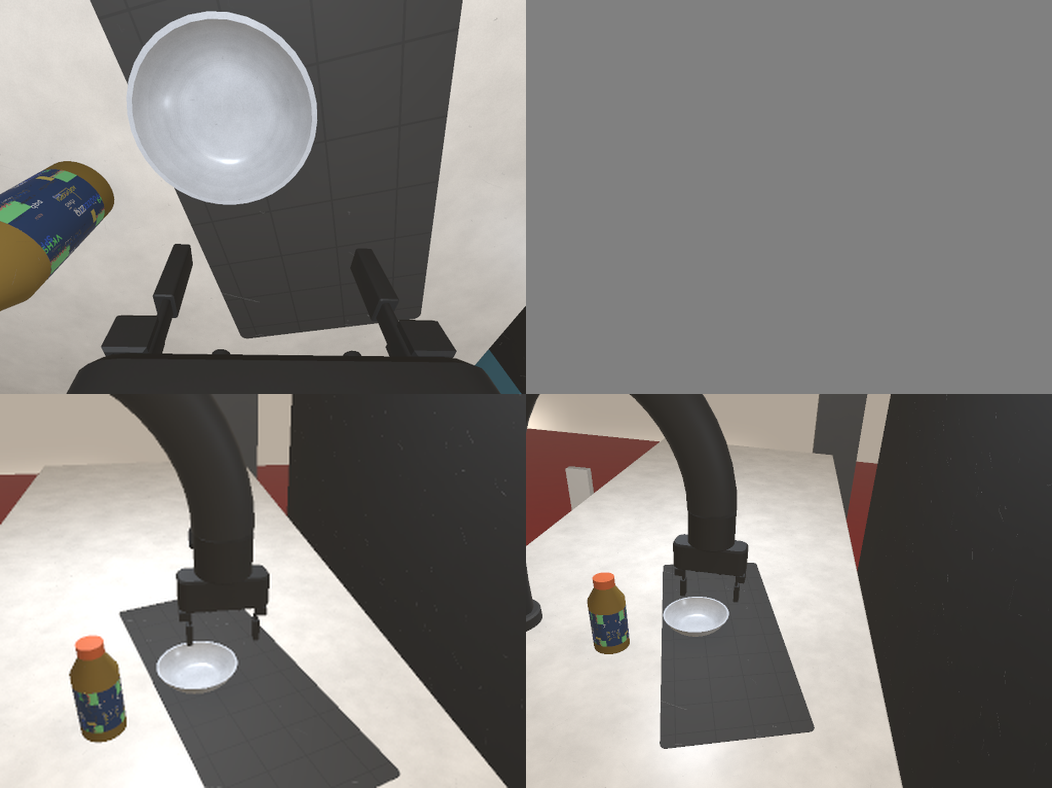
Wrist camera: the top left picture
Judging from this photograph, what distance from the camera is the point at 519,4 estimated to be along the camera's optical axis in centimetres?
14.4

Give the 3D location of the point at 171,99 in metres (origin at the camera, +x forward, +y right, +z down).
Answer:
(0.163, -0.057, -0.062)

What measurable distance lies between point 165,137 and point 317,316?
241 millimetres

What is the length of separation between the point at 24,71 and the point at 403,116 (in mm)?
247

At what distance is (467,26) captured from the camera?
14.9 cm

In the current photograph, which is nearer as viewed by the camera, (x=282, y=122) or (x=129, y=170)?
(x=282, y=122)

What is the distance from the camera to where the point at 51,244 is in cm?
14.8

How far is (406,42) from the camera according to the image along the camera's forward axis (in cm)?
15.3

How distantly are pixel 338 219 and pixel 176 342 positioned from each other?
0.819ft

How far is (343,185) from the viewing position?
0.664ft

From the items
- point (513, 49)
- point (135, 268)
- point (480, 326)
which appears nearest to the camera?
point (513, 49)

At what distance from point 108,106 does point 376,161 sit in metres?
0.191

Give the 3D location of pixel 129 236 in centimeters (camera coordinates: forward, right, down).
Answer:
(23.1, -11.9, 3.5)

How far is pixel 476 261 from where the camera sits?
243 mm

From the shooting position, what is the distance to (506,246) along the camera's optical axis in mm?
233

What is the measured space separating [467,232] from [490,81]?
125mm

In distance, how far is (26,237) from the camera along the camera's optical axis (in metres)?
0.137

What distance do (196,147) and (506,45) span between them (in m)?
0.200

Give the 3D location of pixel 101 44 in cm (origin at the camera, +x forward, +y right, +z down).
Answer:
(15.5, -9.8, -9.2)

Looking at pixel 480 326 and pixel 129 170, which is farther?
pixel 480 326

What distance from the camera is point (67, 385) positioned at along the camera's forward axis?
0.372 metres

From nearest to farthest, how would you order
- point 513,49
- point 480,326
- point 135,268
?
point 513,49
point 135,268
point 480,326
